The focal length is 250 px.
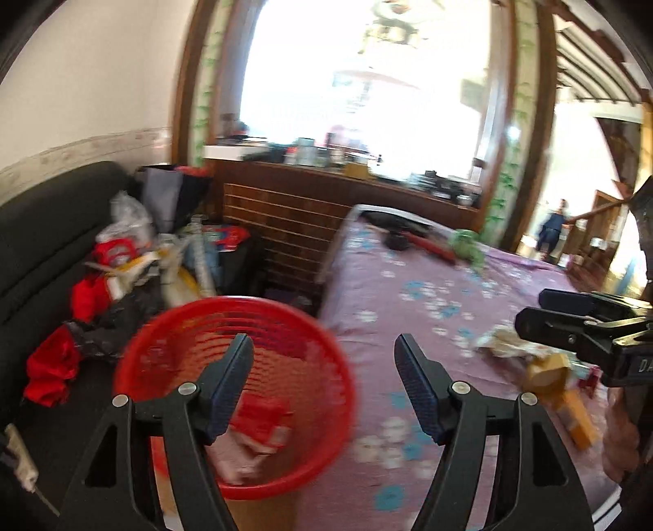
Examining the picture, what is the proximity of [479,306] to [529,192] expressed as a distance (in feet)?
2.843

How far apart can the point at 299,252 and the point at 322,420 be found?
0.894m

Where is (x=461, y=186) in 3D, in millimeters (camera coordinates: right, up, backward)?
(577, 360, -903)

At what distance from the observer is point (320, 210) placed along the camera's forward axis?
95.0cm

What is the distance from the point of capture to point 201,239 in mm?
879

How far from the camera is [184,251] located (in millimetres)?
809

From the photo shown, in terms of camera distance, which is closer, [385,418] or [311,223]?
[385,418]

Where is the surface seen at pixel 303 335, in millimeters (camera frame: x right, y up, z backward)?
(-23, -66, -256)

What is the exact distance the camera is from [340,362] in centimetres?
22.0

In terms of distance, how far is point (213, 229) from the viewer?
959mm

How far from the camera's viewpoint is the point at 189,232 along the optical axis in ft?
2.992

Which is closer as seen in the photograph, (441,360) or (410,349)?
(410,349)

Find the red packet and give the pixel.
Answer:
(261, 421)

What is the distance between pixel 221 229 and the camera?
965 millimetres

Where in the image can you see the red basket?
(318,395)

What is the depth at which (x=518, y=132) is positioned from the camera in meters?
0.767

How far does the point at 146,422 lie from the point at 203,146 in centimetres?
120.1

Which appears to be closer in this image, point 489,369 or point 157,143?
point 489,369

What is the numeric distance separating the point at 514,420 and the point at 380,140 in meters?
1.096
